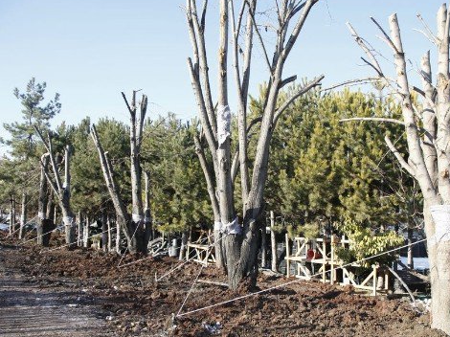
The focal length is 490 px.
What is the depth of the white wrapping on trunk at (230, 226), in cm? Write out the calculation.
Opposite edges: (220, 226), (241, 226)
Real size ≈ 34.2 cm
Size in the image = 241 − 220 = 21 px
Distance = focal length × real size / size in the image = 490 × 34.2 / 21 = 798.0 cm
